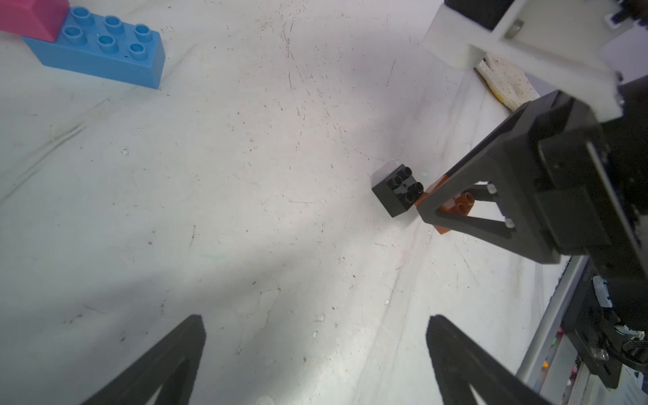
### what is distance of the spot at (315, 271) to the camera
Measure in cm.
About 16.6 cm.

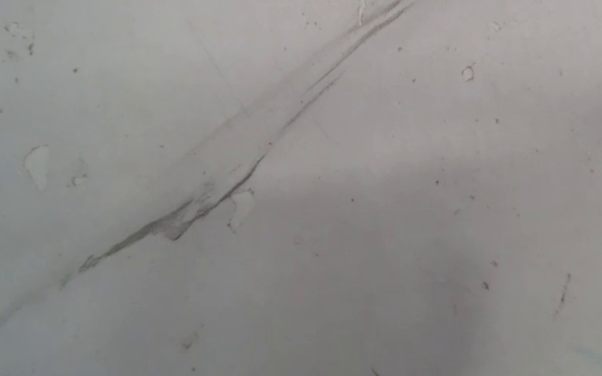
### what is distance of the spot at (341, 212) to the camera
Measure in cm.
About 14.3 cm.

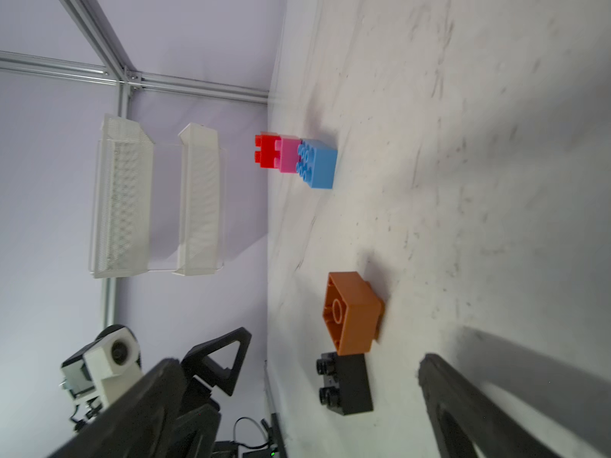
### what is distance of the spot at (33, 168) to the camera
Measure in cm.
About 60.8 cm.

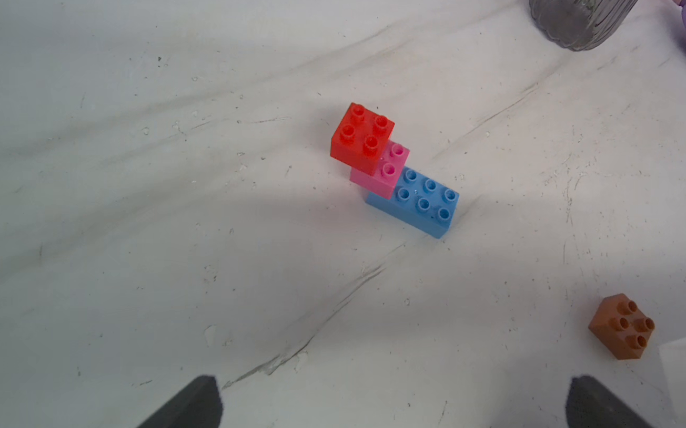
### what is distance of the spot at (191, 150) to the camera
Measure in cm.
About 27.0 cm.

